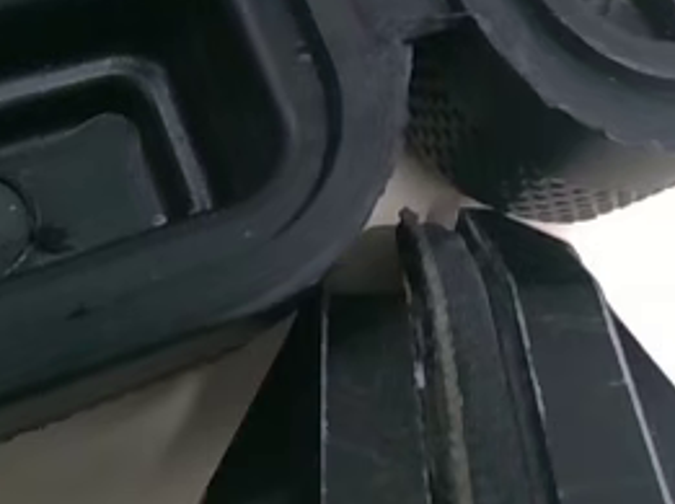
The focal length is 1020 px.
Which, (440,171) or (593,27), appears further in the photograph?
(440,171)

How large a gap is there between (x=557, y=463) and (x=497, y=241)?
0.075 feet

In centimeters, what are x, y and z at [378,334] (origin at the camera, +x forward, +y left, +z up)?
(7.2, -0.3, -0.6)

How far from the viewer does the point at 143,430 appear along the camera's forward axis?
0.304 ft

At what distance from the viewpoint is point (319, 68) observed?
7.3 cm

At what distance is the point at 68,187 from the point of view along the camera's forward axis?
3.50 inches

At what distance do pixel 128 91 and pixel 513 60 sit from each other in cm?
3.5

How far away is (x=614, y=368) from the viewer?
6.9cm

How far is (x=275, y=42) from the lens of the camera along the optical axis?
0.242 ft

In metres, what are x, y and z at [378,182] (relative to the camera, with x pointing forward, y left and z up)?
(0.071, -0.003, 0.005)

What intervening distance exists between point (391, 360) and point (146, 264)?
1.8 cm

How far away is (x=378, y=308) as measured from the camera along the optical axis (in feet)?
0.245

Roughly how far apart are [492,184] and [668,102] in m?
0.025

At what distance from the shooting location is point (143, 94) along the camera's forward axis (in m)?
0.090

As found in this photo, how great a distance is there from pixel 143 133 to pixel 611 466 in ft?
0.162

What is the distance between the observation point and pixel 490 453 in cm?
6.4

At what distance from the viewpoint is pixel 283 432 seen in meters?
0.070

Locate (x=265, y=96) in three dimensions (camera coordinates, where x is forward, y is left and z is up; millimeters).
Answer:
(73, 5, 11)

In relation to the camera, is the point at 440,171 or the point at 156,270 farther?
the point at 440,171

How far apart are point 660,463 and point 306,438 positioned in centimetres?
2.2
